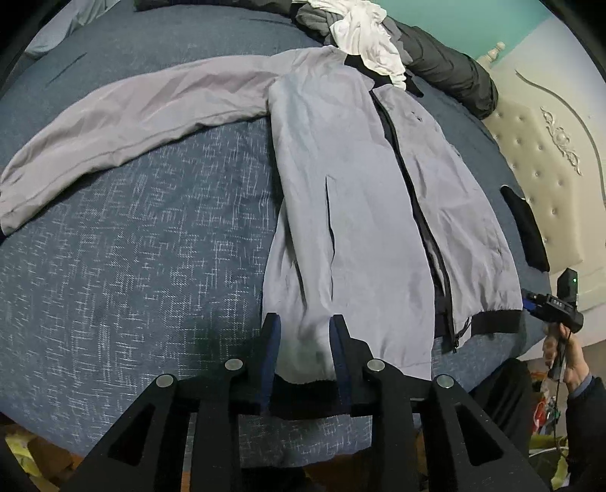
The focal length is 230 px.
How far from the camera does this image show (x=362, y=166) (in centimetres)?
27.6

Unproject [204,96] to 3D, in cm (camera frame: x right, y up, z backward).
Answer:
(-14.1, 22.6, -24.3)

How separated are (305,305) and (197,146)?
214 mm

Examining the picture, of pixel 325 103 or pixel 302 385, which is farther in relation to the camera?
pixel 325 103

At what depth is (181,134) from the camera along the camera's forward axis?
21.4cm

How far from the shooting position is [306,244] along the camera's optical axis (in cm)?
19.7

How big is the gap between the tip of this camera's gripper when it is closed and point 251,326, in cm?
7.7

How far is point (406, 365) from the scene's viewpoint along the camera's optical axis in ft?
0.659

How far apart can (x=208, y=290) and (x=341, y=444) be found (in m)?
0.196

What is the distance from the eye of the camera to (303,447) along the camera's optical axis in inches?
6.25

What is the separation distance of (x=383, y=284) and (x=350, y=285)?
4.0 centimetres

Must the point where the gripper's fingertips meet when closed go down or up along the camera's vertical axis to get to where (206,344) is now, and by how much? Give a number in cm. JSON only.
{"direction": "down", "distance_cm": 3.5}

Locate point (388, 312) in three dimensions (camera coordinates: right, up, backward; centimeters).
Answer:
(8.2, -5.4, -21.5)

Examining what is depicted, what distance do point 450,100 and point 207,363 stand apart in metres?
1.342

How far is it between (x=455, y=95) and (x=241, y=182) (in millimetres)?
1276

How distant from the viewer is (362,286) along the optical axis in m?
0.216

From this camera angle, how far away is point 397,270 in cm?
23.7

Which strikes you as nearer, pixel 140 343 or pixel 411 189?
pixel 140 343

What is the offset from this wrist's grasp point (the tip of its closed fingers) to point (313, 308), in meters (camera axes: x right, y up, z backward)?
(0.006, -0.005, -0.049)

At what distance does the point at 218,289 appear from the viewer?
0.187 meters

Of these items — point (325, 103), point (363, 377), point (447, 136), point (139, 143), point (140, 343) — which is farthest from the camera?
point (447, 136)

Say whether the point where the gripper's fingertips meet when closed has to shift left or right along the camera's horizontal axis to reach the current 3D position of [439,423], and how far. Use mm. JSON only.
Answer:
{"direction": "right", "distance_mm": 43}

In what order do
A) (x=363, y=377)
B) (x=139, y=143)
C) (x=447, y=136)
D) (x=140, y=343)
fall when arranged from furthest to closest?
(x=447, y=136) > (x=139, y=143) > (x=140, y=343) > (x=363, y=377)

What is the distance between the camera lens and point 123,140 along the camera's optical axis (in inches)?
6.99

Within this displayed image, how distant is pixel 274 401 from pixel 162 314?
0.117m

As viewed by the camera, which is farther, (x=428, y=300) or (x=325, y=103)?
(x=325, y=103)

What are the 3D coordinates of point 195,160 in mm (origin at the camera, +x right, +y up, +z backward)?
(-122, 108, -220)
